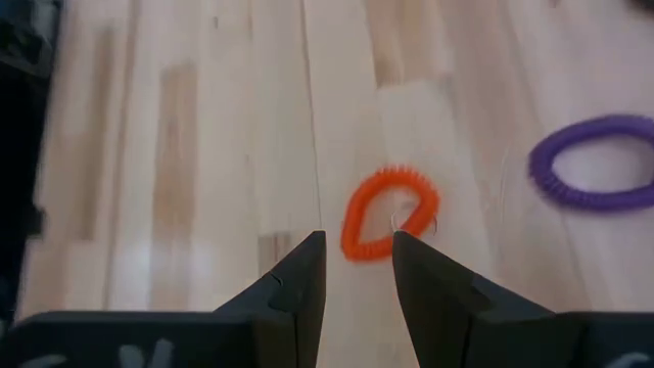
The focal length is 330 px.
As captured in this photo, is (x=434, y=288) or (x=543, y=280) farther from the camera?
(x=543, y=280)

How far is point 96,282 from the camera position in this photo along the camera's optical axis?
0.810ft

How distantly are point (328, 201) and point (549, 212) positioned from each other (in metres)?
0.11

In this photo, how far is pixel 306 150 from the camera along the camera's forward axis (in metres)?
0.21

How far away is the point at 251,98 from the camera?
0.766 ft

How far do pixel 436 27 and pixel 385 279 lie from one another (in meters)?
0.15

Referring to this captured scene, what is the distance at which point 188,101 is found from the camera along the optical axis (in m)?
0.26

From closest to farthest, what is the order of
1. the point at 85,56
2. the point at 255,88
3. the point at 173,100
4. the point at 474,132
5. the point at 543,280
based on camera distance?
1. the point at 543,280
2. the point at 474,132
3. the point at 255,88
4. the point at 173,100
5. the point at 85,56

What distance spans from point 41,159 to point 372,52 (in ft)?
1.04

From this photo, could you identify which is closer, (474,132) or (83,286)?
(474,132)

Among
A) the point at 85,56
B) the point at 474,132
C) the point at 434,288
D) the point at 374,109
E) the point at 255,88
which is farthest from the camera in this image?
the point at 85,56

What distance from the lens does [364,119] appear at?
0.655 ft

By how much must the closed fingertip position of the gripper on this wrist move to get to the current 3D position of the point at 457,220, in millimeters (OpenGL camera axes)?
(55, 1, -60)

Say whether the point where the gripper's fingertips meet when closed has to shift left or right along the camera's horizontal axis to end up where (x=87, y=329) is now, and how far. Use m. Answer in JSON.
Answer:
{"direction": "left", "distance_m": 0.037}

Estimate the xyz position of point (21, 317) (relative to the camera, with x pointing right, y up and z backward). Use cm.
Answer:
(-24.8, -10.6, -26.7)

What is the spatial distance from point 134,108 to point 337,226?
208 mm

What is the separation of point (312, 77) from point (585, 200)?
0.541 ft

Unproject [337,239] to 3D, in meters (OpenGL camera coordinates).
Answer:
(0.005, -0.030, -0.189)

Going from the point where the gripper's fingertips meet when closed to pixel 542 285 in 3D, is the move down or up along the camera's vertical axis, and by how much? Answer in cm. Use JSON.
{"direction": "down", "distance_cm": 2.7}

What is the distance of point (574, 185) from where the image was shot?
154 mm

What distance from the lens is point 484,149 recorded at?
6.76 inches

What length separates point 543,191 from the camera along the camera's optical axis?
0.518 ft

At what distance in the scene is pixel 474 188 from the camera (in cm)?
16.9

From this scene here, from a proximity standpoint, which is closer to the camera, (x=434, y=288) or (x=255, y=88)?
(x=434, y=288)

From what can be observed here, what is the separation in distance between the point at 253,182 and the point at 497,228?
144 mm

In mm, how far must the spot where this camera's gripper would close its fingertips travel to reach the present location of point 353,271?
78

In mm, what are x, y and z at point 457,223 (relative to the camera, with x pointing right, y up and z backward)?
(65, -19, -169)
